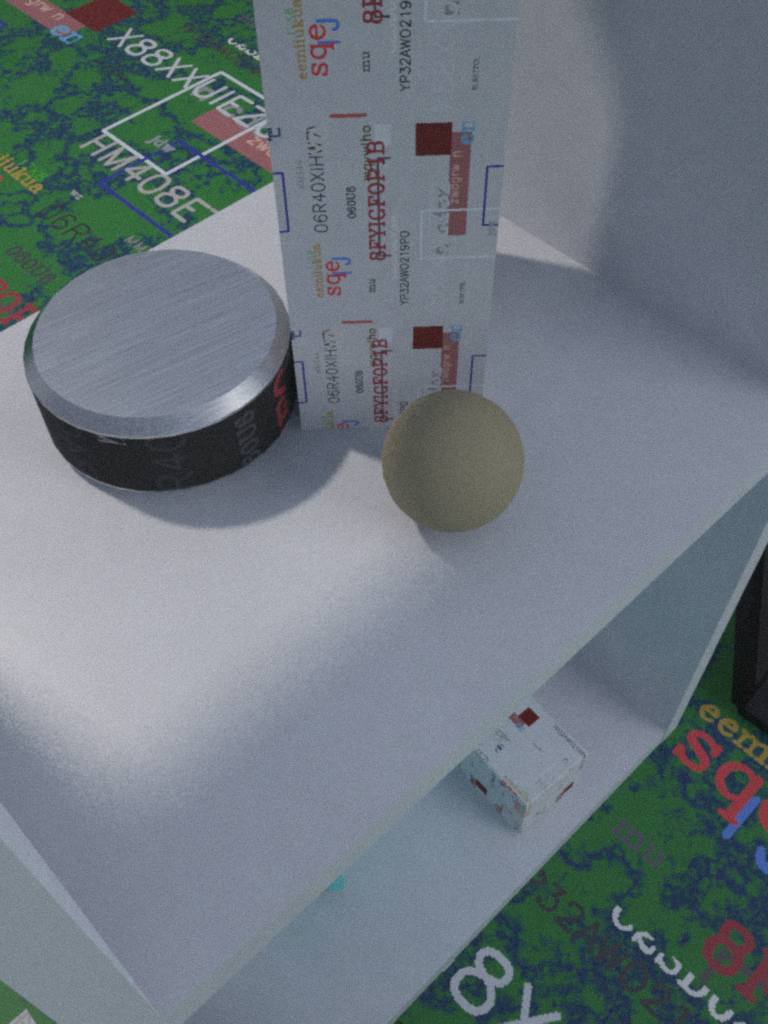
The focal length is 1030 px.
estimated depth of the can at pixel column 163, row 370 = 31.5 centimetres
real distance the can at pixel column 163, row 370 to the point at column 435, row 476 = 9.2 centimetres
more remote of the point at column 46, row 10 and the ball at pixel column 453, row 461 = The point at column 46, row 10
